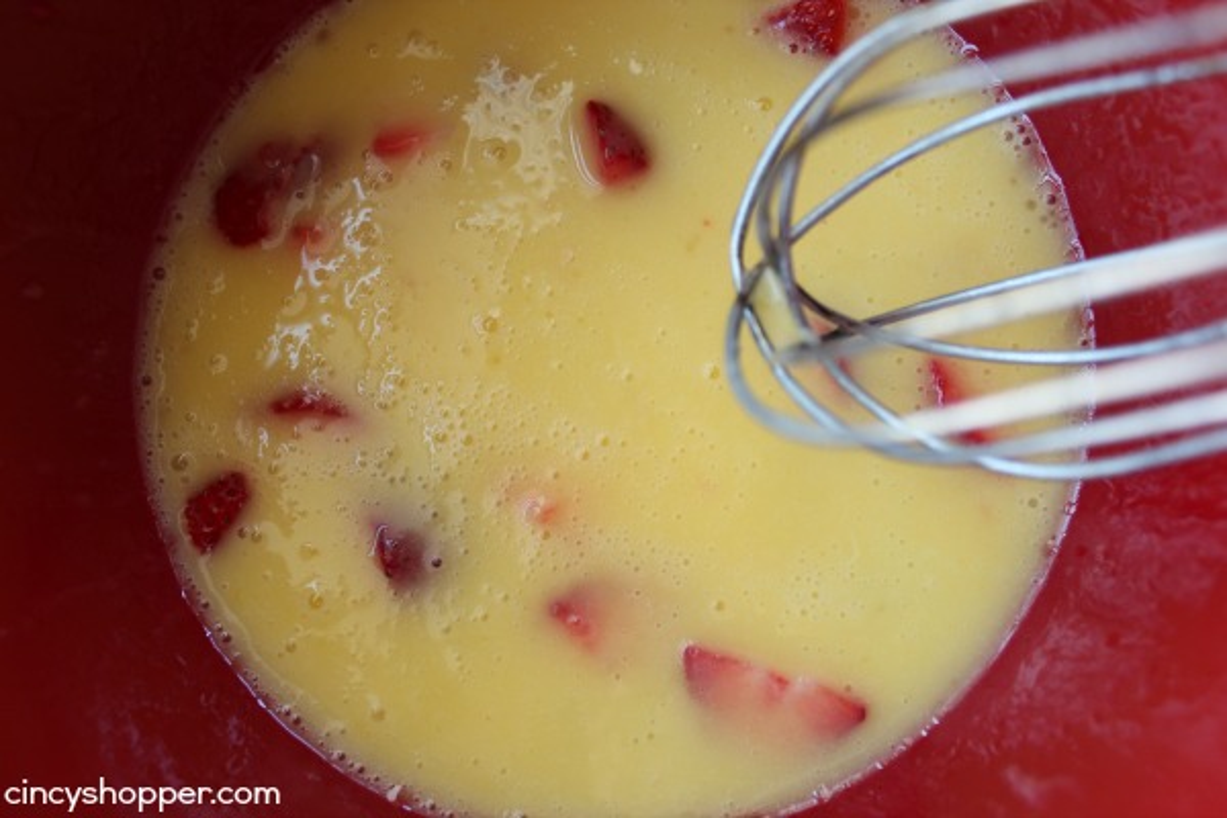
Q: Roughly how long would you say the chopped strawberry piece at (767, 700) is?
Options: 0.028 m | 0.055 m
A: 0.028 m
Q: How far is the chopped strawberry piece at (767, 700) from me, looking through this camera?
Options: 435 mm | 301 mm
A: 301 mm
